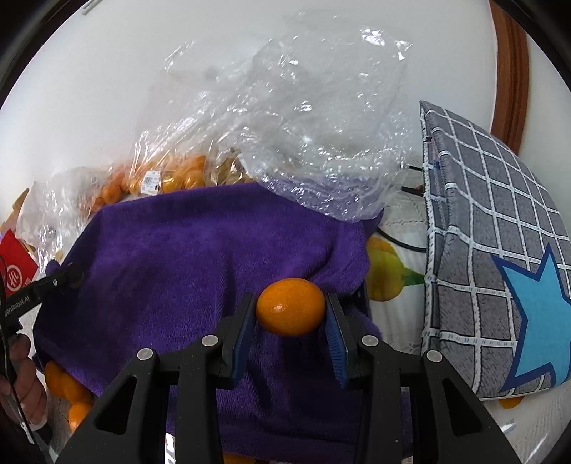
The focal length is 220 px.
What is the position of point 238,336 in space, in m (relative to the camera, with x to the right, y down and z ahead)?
(-0.020, 0.036, 0.079)

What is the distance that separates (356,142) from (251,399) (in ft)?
0.700

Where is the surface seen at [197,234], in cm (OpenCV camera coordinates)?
(-9.4, -0.9, 21.1)

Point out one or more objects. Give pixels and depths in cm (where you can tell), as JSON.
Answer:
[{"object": "blue star", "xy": [544, 315]}, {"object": "shiny orange", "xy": [291, 307], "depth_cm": 10.3}]

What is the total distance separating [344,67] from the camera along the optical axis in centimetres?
13.1

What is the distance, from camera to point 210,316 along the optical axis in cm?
14.8

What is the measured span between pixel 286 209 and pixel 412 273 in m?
0.122

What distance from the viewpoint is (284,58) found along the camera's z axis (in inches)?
6.18

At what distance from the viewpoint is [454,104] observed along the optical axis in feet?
0.842

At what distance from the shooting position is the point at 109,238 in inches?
8.68

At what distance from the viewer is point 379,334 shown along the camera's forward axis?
0.100 m

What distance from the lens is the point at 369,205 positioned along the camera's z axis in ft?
0.502

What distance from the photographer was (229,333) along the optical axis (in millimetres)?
79

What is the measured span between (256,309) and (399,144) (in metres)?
0.172

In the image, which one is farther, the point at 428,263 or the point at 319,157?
the point at 319,157

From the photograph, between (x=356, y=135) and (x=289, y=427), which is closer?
(x=289, y=427)

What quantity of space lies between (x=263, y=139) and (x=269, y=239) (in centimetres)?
11.0

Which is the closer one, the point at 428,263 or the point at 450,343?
the point at 450,343
